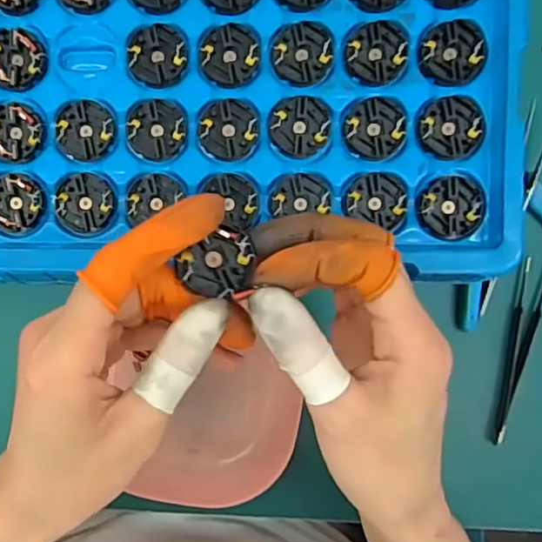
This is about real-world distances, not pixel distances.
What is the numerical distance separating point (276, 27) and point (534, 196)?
0.625 ft

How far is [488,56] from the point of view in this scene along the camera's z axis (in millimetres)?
312

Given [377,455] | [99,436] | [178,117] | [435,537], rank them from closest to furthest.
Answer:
1. [99,436]
2. [377,455]
3. [435,537]
4. [178,117]

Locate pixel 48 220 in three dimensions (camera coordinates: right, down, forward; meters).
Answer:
(-0.121, -0.027, 0.290)

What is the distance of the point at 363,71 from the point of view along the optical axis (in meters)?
0.31

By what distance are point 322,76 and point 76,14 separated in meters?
0.14

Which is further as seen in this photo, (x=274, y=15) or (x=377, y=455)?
(x=274, y=15)

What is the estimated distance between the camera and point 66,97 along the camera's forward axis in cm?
29.2

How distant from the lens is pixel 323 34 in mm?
301

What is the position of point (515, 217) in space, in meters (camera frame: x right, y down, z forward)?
(0.119, -0.028, 0.305)

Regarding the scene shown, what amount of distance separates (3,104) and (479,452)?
63.4 centimetres

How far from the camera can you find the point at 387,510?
23.3cm

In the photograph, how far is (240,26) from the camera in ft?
0.98

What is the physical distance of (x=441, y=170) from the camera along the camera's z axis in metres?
0.32

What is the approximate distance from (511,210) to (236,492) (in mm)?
226

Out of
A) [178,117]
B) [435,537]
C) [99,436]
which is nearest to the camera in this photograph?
[99,436]

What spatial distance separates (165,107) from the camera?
0.29 meters

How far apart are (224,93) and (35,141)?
10.4cm

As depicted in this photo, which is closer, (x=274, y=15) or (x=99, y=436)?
(x=99, y=436)

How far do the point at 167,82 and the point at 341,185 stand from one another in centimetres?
10.8

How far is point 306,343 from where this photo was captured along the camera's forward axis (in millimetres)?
215

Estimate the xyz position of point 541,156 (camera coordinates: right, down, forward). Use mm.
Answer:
(160, -70, 371)

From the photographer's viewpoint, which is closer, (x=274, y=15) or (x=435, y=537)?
(x=435, y=537)
